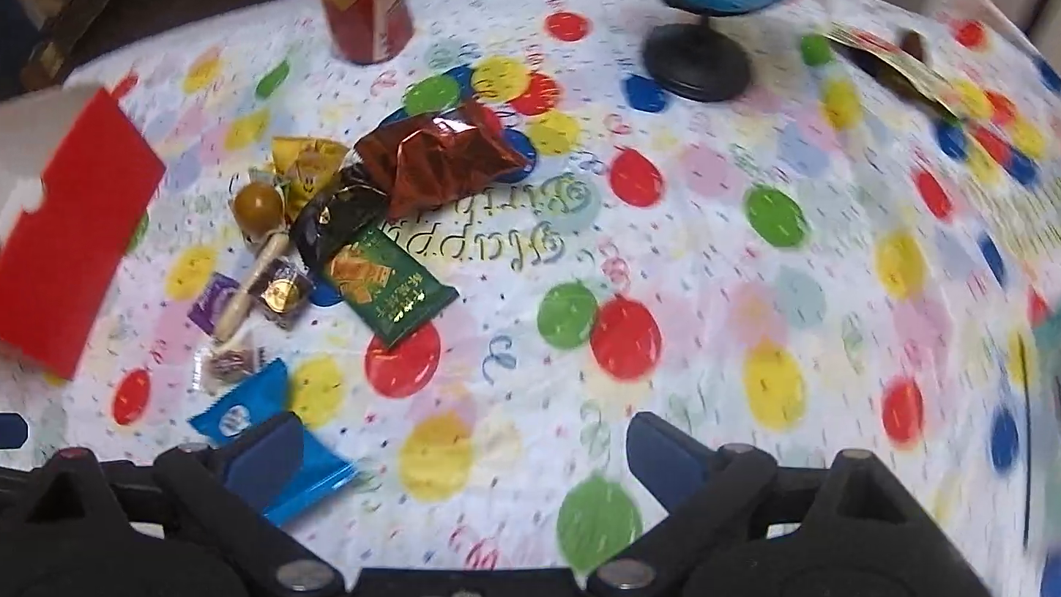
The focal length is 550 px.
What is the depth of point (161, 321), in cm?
34.8
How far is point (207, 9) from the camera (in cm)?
205.1
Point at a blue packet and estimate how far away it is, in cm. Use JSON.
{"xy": [258, 398], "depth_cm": 27.9}
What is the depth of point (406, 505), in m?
0.271
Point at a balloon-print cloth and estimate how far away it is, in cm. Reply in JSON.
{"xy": [794, 272], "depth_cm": 30.1}
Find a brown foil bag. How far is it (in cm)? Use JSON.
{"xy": [428, 160], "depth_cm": 33.2}
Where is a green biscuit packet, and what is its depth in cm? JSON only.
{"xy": [392, 292], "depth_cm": 32.1}
